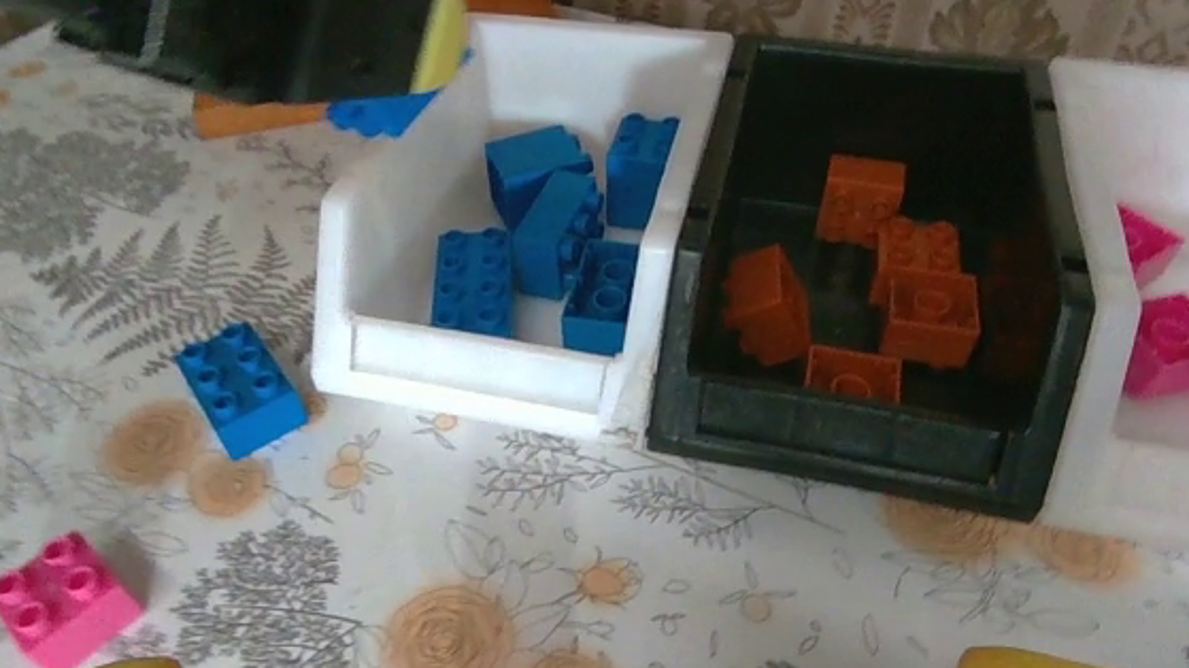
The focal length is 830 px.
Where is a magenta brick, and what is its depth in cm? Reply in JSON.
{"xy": [60, 605], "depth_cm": 25.5}
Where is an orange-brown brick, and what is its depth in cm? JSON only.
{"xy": [864, 188], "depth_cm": 34.7}
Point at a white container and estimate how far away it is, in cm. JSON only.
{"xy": [577, 77], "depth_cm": 36.9}
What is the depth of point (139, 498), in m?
0.302
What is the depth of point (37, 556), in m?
0.288
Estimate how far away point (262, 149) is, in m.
0.449
